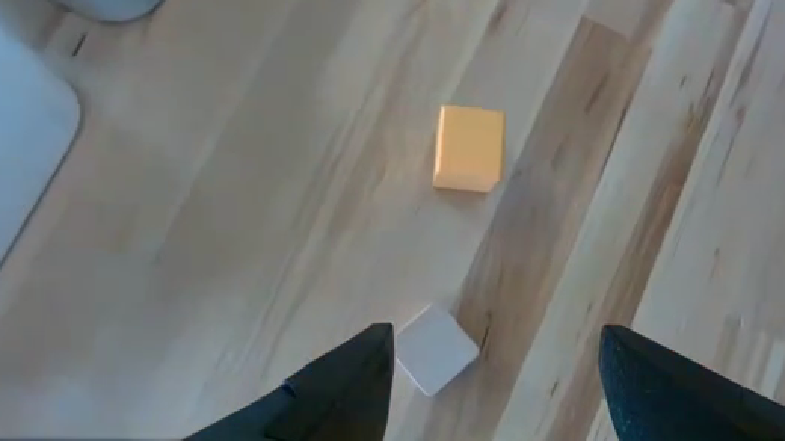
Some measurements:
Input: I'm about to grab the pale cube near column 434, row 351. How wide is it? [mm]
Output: 29 millimeters
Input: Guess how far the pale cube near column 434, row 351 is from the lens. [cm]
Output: 20.3 centimeters
